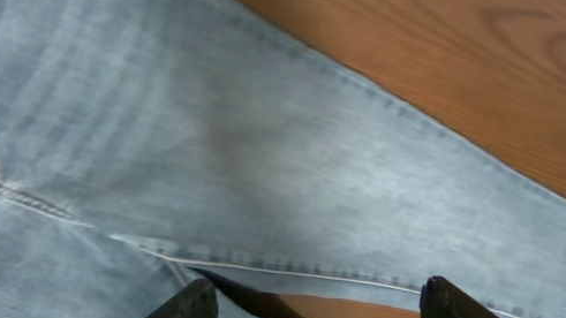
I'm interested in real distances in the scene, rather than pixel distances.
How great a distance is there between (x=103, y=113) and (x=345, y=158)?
0.206 metres

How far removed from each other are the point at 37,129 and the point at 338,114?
0.242 meters

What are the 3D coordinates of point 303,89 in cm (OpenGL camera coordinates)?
(2.0, 6.4, -34.7)

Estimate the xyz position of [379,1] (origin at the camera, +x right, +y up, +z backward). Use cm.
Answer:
(9.9, 16.0, -37.5)

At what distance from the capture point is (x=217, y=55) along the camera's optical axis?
0.333 metres

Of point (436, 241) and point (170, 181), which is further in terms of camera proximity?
point (436, 241)

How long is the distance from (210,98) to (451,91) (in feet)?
0.809

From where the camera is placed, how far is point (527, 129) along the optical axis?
400 mm

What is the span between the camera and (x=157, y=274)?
30.3 cm

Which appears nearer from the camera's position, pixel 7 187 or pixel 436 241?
pixel 7 187

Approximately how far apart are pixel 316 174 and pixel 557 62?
338mm

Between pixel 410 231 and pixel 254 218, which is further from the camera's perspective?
pixel 410 231

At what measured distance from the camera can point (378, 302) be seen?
0.339 m

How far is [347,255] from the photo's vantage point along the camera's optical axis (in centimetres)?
33.8

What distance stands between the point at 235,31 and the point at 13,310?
0.272 metres

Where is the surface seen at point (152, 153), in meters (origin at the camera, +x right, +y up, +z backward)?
(-0.104, 0.004, -0.313)

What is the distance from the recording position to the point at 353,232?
34.1cm

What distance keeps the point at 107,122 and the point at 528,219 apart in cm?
42.7

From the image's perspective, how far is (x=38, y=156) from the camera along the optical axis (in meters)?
0.296

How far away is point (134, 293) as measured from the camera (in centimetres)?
29.8

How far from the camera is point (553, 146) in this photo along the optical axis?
15.98 inches
